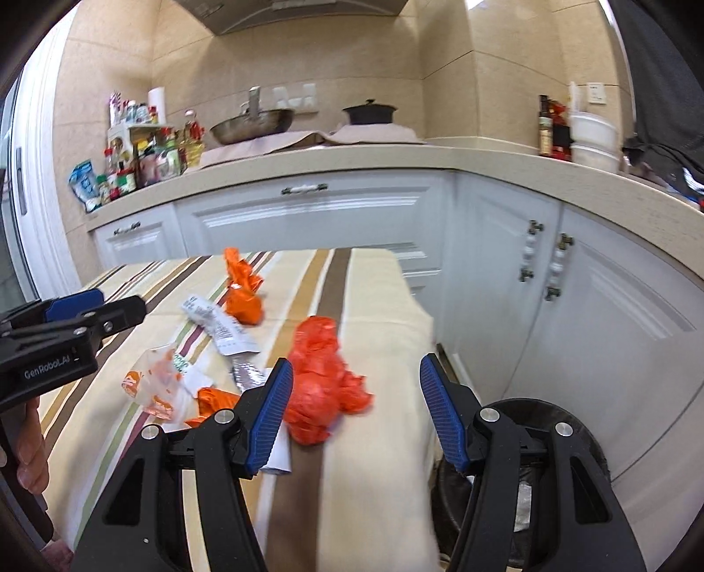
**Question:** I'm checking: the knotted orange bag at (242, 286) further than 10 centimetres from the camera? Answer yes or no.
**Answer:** yes

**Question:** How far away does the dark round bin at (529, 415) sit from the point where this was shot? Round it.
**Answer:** approximately 0.35 metres

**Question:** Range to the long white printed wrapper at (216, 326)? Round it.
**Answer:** approximately 0.23 metres

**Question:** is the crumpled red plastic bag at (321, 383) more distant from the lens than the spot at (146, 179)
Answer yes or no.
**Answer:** no

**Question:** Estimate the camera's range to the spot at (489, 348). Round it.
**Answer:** approximately 0.62 metres

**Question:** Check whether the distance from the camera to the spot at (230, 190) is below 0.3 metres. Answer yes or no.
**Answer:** no

